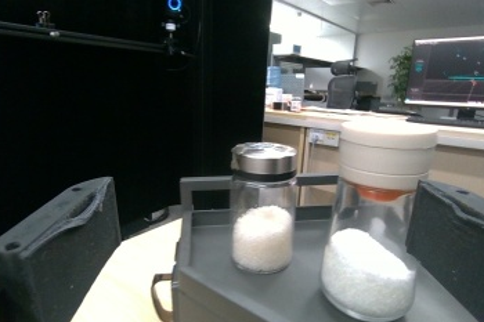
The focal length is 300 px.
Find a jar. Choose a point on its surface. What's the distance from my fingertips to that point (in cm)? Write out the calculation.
Where the fingertips would meet: pixel (257, 183), depth ≈ 11.2 cm
Jar: pixel (263, 195), depth ≈ 23.1 cm
Ahead = object depth - fingertip depth = 23.1 - 11.2 = 11.9 cm
Right of the fingertips ≈ 1.4 cm
Down from the fingertips ≈ 1.6 cm
Total distance = √(ahead² + right² + down²) = √(11.9² + 1.4² + 1.6²) = 12.1 cm
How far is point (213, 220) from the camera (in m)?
0.328
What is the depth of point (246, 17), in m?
1.250
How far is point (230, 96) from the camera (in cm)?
137.8
